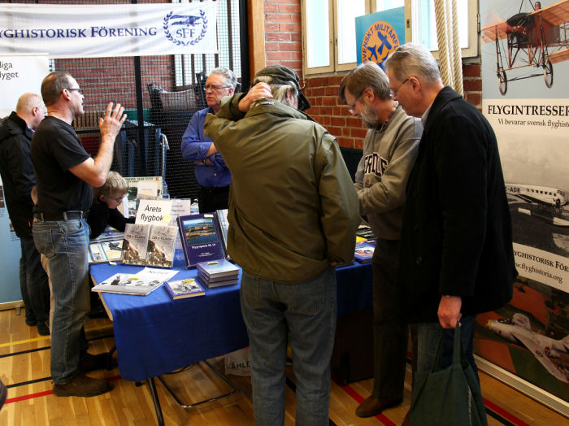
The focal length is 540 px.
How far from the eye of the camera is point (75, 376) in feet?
9.80

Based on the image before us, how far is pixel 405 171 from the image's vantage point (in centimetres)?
223

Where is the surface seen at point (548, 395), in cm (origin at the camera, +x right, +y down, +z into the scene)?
(128, 89, 262)

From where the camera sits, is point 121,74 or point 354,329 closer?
point 354,329

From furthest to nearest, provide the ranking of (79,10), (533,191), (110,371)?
(79,10)
(110,371)
(533,191)

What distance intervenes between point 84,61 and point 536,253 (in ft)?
16.2

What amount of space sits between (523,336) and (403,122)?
51.0 inches

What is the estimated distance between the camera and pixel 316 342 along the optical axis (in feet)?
6.91

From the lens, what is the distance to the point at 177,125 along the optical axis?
15.3 feet

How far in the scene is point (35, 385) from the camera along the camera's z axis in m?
3.11

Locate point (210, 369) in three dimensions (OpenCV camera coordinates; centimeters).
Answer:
(-44, 93, 321)

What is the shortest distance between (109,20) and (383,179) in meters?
2.96

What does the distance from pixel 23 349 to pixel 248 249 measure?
7.82 ft

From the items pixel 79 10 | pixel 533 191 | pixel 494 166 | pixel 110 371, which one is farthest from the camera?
pixel 79 10

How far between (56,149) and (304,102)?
4.18ft

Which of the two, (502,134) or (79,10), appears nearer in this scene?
(502,134)

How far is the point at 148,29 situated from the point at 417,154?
304cm

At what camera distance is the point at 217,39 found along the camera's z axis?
4570 mm

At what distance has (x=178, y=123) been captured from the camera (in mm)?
4672

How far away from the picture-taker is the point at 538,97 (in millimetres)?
2479

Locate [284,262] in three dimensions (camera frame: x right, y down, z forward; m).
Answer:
(0.00, 0.18, 1.98)

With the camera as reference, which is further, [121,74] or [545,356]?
[121,74]

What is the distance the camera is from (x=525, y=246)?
2.65m
